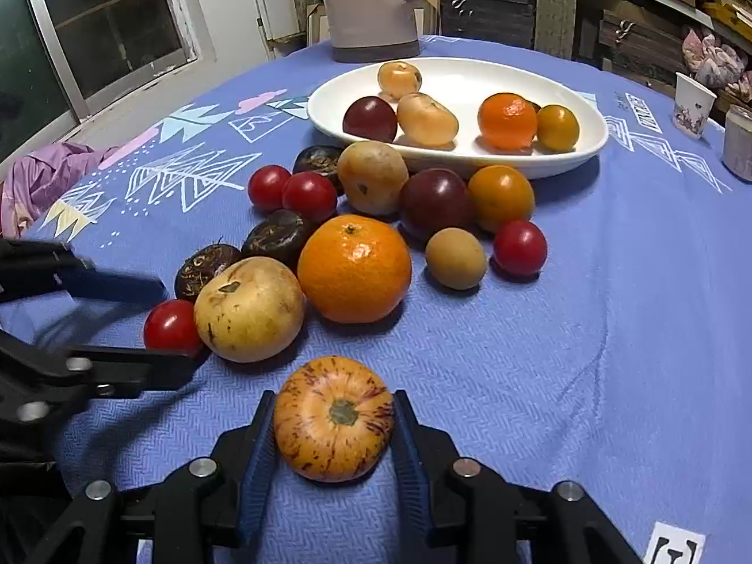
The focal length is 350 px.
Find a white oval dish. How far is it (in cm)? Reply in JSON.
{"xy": [454, 160], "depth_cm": 17.3}
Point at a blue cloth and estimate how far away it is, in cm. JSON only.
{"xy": [626, 338], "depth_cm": 12.3}
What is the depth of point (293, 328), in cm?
13.7
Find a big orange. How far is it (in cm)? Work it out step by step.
Position in the image: (354, 267)
Endpoints: (300, 254), (408, 287)
Size in the image = sqrt((408 - 300)^2 + (287 - 254)^2) = 113 px
Actual size: about 4.5 cm
Depth = focal length * actual size / size in the image = 350 * 4.5 / 113 = 13.9 cm
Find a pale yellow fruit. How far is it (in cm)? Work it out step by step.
Position in the image: (249, 309)
Endpoints: (204, 343), (297, 281)
Size in the image = sqrt((297 - 204)^2 + (343 - 281)^2) = 112 px
Actual size: about 4.4 cm
Depth = focal length * actual size / size in the image = 350 * 4.4 / 112 = 13.8 cm
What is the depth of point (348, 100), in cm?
29.9
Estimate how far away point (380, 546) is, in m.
0.096
